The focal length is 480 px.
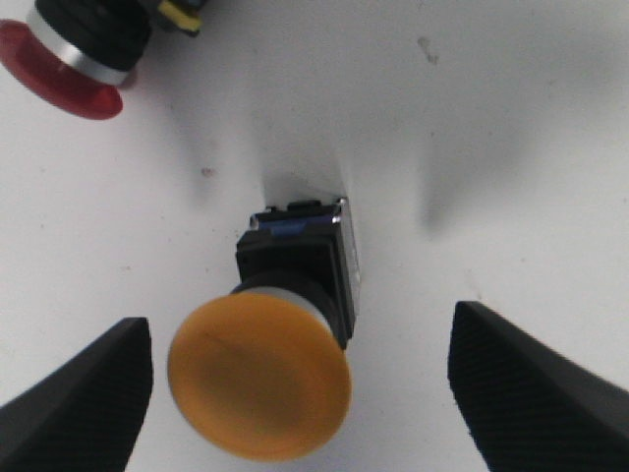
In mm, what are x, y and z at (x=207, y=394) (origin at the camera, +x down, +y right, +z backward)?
(38, -22, -101)

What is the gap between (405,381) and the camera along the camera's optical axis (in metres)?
0.187

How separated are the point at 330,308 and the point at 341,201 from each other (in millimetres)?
49

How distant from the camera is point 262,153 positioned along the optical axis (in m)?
0.169

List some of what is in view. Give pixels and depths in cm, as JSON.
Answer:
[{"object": "yellow button", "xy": [260, 378], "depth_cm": 9.8}, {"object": "red button", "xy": [68, 59], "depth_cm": 13.3}]

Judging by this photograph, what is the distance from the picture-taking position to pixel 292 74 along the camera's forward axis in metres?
0.159

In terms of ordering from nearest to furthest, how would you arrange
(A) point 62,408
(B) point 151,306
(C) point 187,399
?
(A) point 62,408, (C) point 187,399, (B) point 151,306

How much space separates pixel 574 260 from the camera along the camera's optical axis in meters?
0.161

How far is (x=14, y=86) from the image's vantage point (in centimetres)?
17.9

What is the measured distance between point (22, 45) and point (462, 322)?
0.438 ft

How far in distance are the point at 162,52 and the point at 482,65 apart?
0.104 meters

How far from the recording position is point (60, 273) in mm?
200

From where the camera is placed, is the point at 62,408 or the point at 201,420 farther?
the point at 201,420

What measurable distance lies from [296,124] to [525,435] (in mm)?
116

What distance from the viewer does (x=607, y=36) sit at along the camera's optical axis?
0.140m

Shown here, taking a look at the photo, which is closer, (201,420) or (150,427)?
(201,420)

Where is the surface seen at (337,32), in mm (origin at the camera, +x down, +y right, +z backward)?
(-57, 7, -153)

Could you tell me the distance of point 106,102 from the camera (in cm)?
14.7
